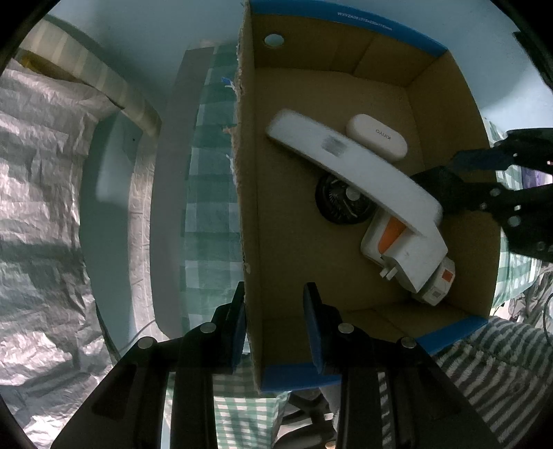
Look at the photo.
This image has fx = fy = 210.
**Question:** Tell me the distance from the viewpoint to point <436, 228>.
Options: 14.7 inches | 6.4 inches | 9.7 inches
**Answer:** 6.4 inches

**Question:** How far away does point <218, 95> sit from the point where this was shot?
Options: 5.0 inches | 13.2 inches | 8.2 inches
**Answer:** 8.2 inches

**Question:** Please tell me the depth of point <233, 334> as seen from the camera.
Options: 3.1 inches | 1.4 inches | 2.1 inches | 1.0 inches
**Answer:** 3.1 inches

**Question:** Along the viewing direction, how far away is point <97, 194>?
Options: 7.1 inches | 23.5 inches | 42.7 inches | 13.0 inches
**Answer:** 13.0 inches

**Question:** How far is point <142, 83> from me, looking through this camera?
Options: 21.0 inches | 5.4 inches | 10.6 inches
**Answer:** 10.6 inches

**Question:** Give the 3D distance separating point <142, 83> and point <97, 194>.
Options: 9.9 inches | 5.0 inches
**Answer:** 9.9 inches

**Question:** Is point <393, 311> in excess of 3.8 inches from the lens?
Options: Yes | No
**Answer:** Yes

**Question:** Please report the distance between the lens and point <234, 243>.
Options: 12.7 inches | 8.4 inches | 19.2 inches
**Answer:** 8.4 inches

